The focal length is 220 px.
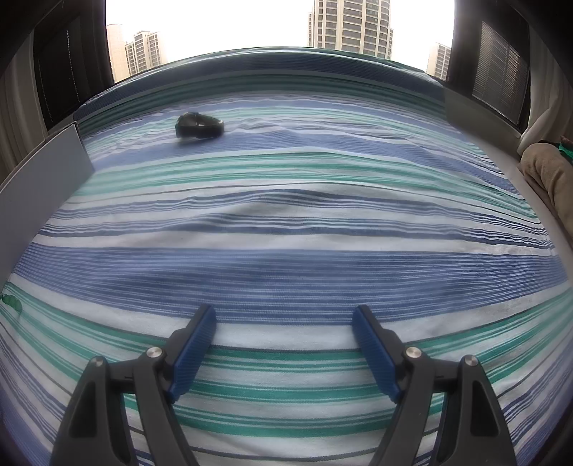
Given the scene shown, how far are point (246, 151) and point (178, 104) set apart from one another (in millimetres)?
401

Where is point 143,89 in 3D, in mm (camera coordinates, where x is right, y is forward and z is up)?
(-397, 402, 443)

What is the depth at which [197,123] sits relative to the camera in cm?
25.5

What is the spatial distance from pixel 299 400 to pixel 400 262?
108 mm

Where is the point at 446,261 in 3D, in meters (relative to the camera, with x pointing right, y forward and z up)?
(0.125, 0.136, -0.011)

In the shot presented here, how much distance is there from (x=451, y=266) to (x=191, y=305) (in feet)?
0.601

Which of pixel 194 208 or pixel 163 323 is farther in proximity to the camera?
pixel 194 208

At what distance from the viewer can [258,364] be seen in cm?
9.8

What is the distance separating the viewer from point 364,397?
0.085m

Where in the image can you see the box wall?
(39, 194)

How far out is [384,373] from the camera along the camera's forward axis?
0.068 metres

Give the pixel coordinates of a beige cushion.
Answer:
(548,172)

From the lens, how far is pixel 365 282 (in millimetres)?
127

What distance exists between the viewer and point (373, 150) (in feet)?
0.787

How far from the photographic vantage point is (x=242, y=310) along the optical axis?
116 mm

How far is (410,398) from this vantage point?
0.155ft

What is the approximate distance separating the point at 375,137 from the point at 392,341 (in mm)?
287

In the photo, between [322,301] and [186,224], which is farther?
[186,224]

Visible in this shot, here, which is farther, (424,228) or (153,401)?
(424,228)
